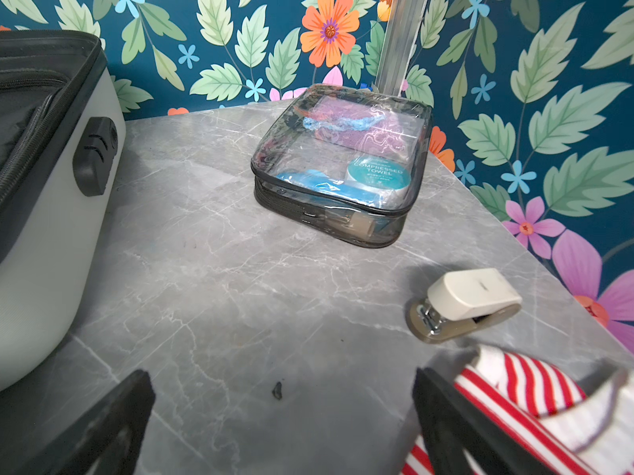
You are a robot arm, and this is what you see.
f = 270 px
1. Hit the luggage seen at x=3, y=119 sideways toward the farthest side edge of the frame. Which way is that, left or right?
Right
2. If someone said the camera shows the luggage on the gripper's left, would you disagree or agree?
Agree
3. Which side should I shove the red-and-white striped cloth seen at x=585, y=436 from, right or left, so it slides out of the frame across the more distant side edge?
Right
